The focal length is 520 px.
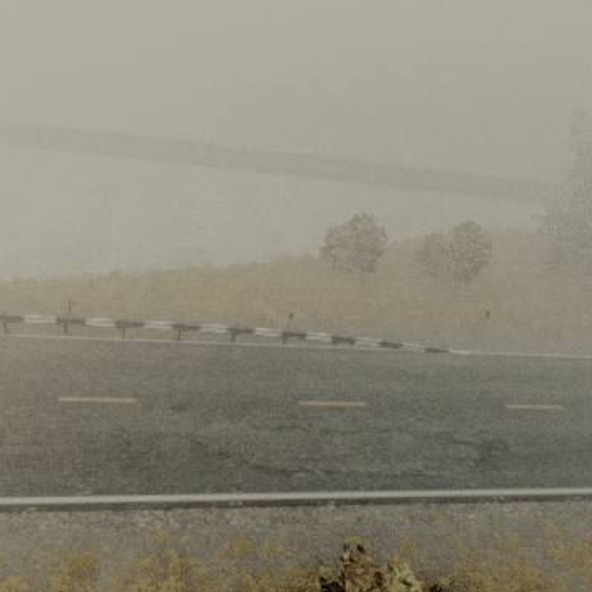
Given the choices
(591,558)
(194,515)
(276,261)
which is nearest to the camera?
(194,515)

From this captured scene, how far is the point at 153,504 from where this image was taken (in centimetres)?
1195

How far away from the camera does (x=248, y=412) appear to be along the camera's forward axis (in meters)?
15.7

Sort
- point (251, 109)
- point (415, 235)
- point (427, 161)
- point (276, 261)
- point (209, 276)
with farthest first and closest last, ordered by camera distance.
point (251, 109)
point (427, 161)
point (415, 235)
point (276, 261)
point (209, 276)

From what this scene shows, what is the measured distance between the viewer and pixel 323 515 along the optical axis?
42.9 feet

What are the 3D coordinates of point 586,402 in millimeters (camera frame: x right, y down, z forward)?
(10231, 3942, 20470)

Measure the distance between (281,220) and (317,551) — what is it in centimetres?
2597

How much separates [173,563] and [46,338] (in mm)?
9836

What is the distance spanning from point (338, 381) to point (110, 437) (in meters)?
8.10

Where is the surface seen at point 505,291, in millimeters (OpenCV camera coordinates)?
(10446, -110, 28947)

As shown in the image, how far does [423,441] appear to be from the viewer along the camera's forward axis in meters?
16.3

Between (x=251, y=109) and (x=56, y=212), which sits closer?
(x=56, y=212)

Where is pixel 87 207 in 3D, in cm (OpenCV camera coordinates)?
(-1294, -545, 3135)

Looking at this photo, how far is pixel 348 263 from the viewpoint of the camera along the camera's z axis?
2879cm

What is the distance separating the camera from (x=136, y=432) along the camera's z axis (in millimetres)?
13796

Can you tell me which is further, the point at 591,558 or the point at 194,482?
the point at 591,558

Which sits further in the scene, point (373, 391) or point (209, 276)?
point (209, 276)

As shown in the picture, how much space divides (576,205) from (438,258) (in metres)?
10.9

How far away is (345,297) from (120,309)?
10.8 metres

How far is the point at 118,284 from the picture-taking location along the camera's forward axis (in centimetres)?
2157
